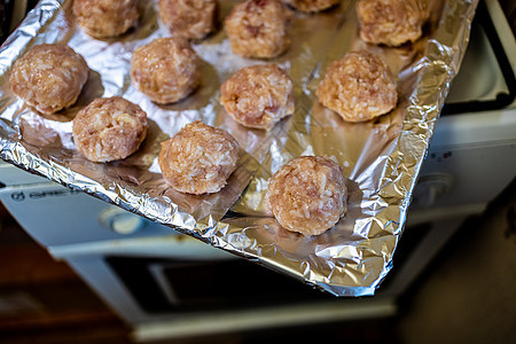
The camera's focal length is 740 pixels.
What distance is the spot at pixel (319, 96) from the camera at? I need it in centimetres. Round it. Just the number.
49
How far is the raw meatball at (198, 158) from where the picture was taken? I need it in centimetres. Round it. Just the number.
45
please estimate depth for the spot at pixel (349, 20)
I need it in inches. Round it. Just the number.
21
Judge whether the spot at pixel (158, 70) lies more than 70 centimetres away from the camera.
no
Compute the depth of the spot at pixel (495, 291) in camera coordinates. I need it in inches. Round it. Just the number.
22
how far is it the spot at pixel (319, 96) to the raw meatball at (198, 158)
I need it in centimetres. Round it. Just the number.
10
